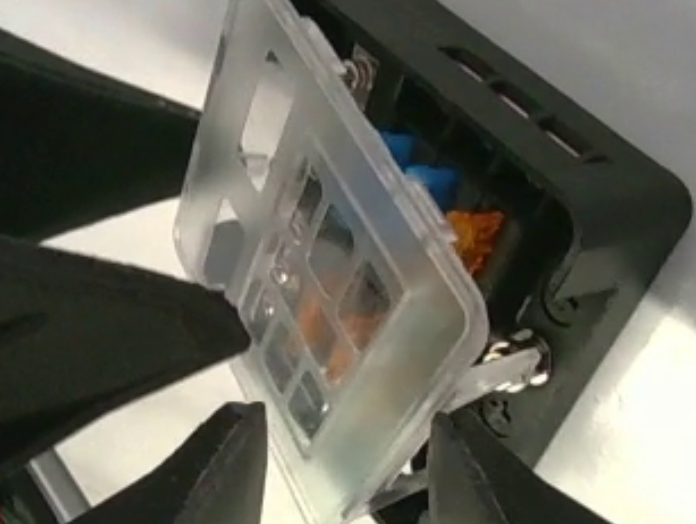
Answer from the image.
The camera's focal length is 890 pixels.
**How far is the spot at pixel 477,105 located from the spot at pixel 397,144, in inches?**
approx. 0.8 in

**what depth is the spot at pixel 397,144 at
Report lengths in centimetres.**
approx. 16.9 cm

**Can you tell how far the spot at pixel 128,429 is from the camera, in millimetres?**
approx. 359 mm

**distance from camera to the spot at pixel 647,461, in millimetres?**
approx. 167 mm

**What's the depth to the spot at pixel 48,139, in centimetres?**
approx. 21.0 cm

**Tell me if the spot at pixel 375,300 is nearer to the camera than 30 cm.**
yep

